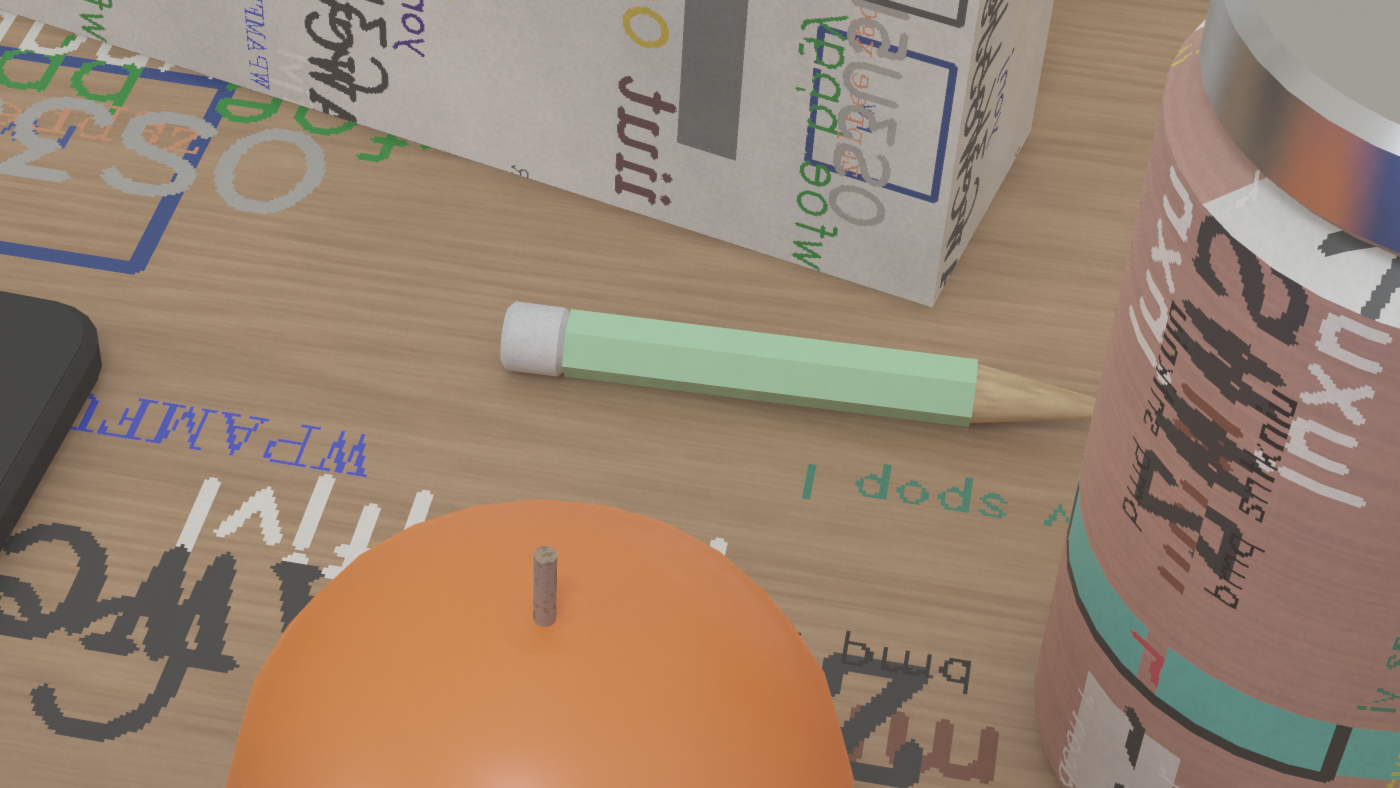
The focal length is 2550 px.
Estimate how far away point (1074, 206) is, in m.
0.437
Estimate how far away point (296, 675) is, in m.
0.281
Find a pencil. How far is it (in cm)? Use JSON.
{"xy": [776, 368], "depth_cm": 39.1}
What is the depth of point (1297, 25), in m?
0.260
